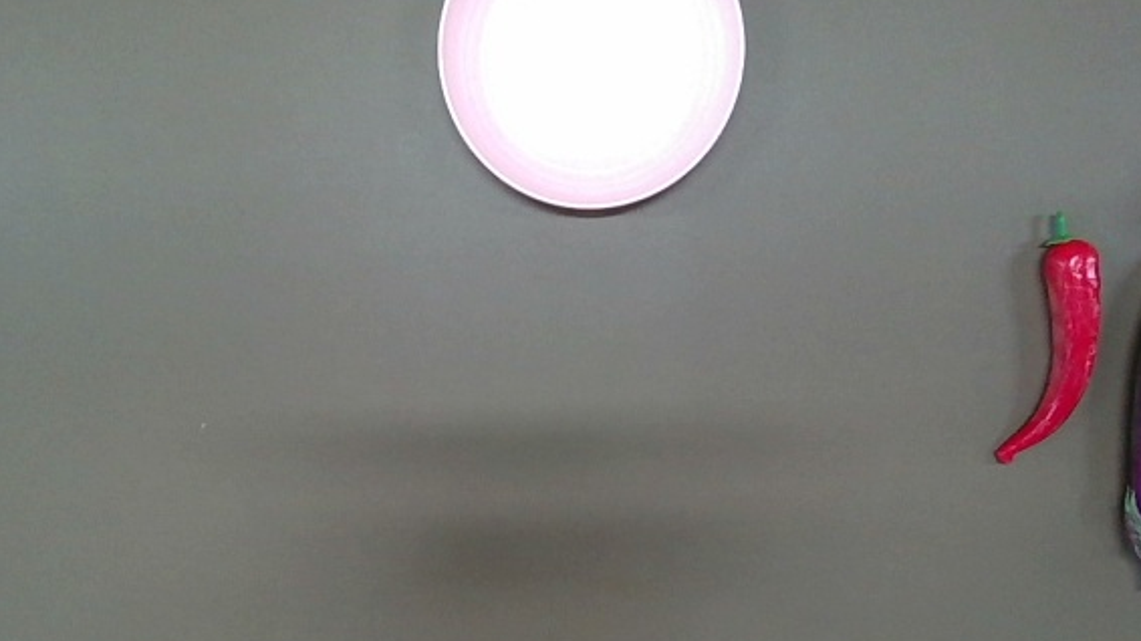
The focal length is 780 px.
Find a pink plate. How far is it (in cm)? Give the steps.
Pixel: (591, 51)
Opposite edges: (438, 52), (744, 52)
Size in pixels = 744 - 438 = 306 px
True size ≈ 19.9 cm
Depth = focal length * true size / size in pixels = 780 * 19.9 / 306 = 50.7 cm
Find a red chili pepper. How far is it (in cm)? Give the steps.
Pixel: (1057, 351)
Opposite edges: (1037, 444), (1082, 241)
Size in pixels = sqrt((1082 - 1037)^2 + (444 - 241)^2) = 208 px
True size ≈ 14.2 cm
Depth = focal length * true size / size in pixels = 780 * 14.2 / 208 = 53.2 cm
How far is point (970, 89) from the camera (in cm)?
52.2
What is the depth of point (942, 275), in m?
0.541
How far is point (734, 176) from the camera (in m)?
0.534
